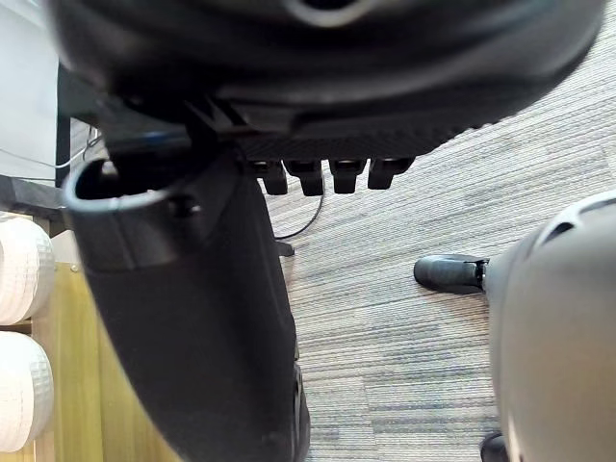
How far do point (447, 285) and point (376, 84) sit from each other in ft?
1.759

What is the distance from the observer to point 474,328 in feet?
1.687

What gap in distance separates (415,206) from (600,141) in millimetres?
318

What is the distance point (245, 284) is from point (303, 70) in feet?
0.118

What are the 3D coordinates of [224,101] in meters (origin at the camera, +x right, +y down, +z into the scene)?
(-0.014, -0.021, 0.045)

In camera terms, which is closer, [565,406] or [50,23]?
[50,23]

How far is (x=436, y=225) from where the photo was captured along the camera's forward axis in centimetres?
56.3

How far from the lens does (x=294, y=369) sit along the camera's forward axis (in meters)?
0.071

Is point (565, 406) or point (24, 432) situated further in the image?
point (24, 432)

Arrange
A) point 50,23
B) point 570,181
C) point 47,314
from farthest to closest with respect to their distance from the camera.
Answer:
point 570,181 → point 47,314 → point 50,23

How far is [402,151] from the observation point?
66mm

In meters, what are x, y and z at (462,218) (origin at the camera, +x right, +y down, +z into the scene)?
(0.281, -0.036, 0.546)

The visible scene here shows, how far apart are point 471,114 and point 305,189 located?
8.9 centimetres

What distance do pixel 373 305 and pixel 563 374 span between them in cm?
47.5

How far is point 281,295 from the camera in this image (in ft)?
0.211

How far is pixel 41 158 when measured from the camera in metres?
1.056

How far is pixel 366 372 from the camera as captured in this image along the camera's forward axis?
579 millimetres

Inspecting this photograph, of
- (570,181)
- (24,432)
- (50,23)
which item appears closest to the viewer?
(50,23)

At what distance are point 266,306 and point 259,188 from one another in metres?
0.024

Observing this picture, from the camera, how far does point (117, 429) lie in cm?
27.9

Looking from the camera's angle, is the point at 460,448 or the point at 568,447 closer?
the point at 568,447

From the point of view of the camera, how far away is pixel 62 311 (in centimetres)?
23.2

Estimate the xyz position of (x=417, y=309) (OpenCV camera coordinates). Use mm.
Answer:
(198, 138, 556)
